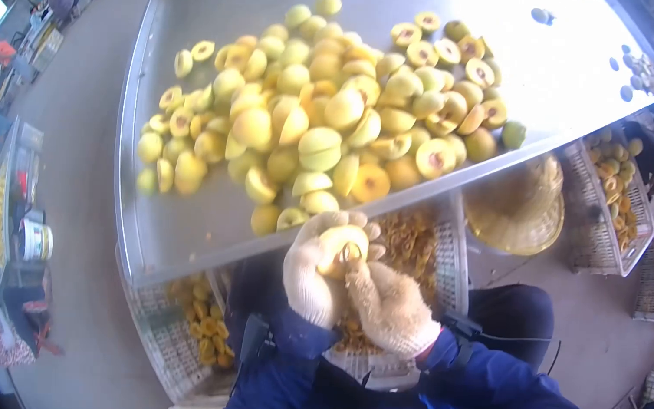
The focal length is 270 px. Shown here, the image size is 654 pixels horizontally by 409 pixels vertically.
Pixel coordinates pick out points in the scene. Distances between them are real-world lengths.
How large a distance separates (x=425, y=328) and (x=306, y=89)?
402mm

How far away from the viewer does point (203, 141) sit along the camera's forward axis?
1.415ft

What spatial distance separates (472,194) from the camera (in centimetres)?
52.3

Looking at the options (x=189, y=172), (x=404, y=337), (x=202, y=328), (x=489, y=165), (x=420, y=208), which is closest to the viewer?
(x=404, y=337)

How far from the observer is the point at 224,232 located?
0.464 m

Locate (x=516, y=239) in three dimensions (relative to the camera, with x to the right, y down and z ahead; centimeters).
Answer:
(43.1, 8.6, 50.0)

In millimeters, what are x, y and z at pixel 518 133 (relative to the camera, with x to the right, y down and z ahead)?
(346, -127, 383)

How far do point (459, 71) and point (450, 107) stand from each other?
6.04 inches

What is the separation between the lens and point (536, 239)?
1.610 feet

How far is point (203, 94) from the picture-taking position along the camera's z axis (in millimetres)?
439

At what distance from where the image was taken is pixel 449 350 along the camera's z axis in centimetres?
27.3

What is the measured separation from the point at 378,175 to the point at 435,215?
348mm

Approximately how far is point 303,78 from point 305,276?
0.328 metres

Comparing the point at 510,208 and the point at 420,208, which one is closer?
the point at 510,208

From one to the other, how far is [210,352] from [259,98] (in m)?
0.850

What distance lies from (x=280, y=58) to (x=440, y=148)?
337mm

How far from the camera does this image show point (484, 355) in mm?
268

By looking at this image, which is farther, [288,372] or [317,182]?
[317,182]

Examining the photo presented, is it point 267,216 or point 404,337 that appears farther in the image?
point 267,216

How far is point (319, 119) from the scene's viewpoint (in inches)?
16.68

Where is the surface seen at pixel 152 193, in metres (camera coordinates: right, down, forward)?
(-0.383, -0.018, 0.495)

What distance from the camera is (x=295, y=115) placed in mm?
400

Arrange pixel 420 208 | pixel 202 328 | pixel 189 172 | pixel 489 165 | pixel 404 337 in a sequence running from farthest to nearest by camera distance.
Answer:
pixel 202 328 → pixel 420 208 → pixel 189 172 → pixel 489 165 → pixel 404 337
